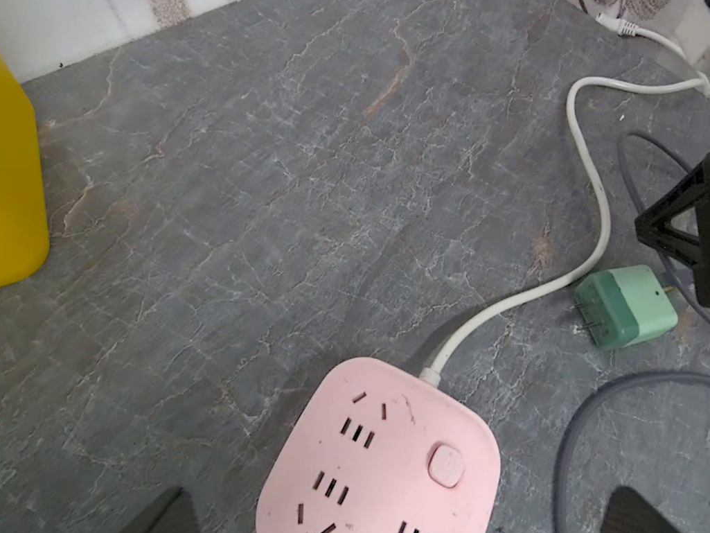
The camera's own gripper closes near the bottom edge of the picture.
The Euclidean distance from the gripper fingertips to the pink power strip is 5.0 inches.
Laterally, the mint-green cube charger lies away from the gripper tips by 5.3 inches right.
The fingertips would draw level with the mint-green cube charger after a forward move of 6.4 inches.
